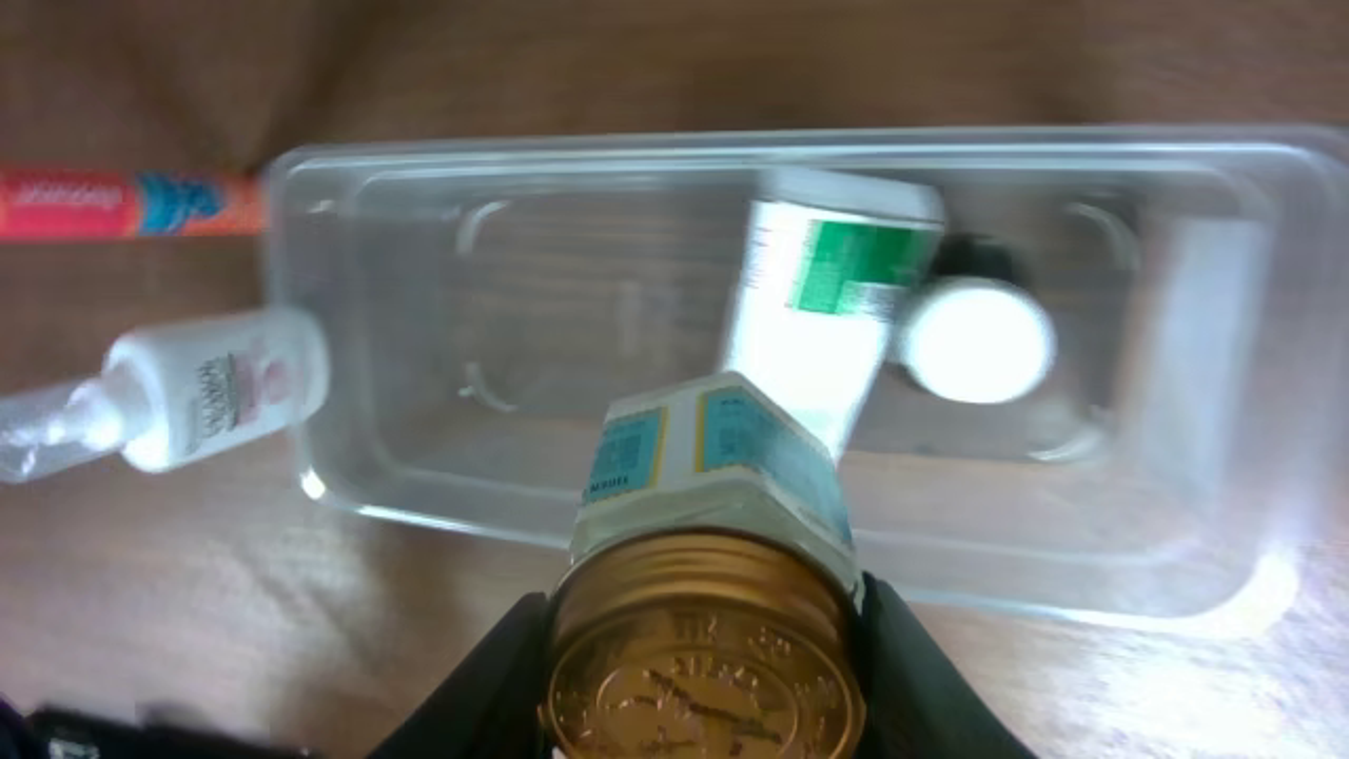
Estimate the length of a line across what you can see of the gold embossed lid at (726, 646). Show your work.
Actual size ≈ 3.3 cm
Opposite edges: (553, 646), (844, 646)
Size in the image = 844 − 553 = 291 px
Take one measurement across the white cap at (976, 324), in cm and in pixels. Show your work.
Actual size ≈ 3.1 cm
Opposite edges: (970, 402), (981, 278)
Size in the image = √((981 − 970)² + (402 − 278)²) = 124 px
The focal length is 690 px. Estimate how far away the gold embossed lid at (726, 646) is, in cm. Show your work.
Distance = focal length × actual size / size in the image = 690 × 3.3 / 291 = 7.8 cm
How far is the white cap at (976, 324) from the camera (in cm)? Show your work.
Distance = focal length × actual size / size in the image = 690 × 3.1 / 124 = 17.2 cm
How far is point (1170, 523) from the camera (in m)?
0.272
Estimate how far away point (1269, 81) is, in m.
0.233
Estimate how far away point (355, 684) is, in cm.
42.0
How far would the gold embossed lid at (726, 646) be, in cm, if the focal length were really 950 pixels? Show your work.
Distance = focal length × actual size / size in the image = 950 × 3.3 / 291 = 10.8 cm
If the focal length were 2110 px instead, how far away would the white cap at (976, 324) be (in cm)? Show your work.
Distance = focal length × actual size / size in the image = 2110 × 3.1 / 124 = 52.8 cm
